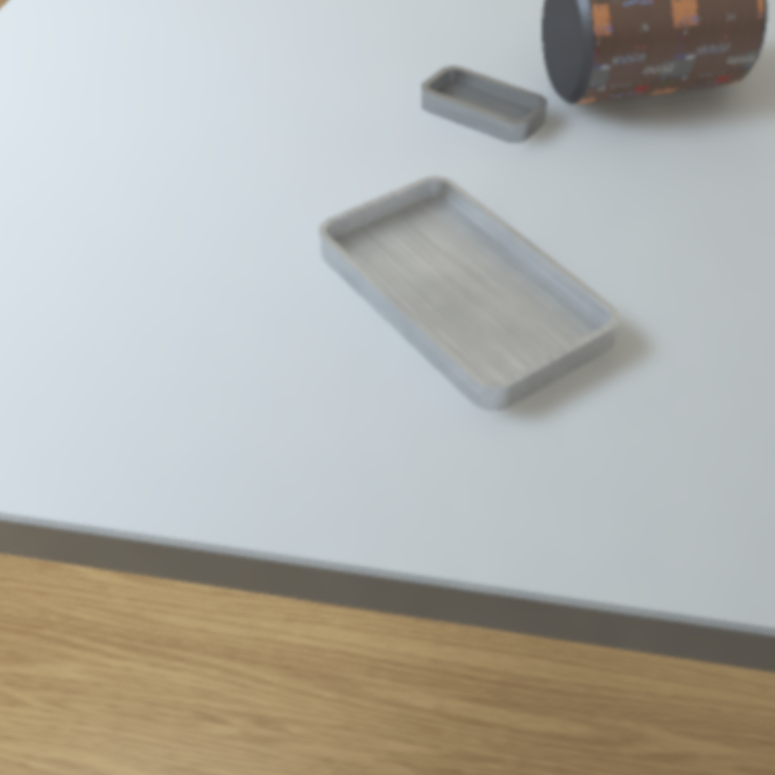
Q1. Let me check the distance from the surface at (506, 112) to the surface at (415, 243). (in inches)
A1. 5

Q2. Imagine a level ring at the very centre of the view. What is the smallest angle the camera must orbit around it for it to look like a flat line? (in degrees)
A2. 47

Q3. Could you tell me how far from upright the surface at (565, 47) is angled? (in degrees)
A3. 0

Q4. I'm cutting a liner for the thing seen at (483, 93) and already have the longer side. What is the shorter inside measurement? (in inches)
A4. 1

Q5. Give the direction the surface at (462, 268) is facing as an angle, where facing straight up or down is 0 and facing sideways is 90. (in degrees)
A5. 0

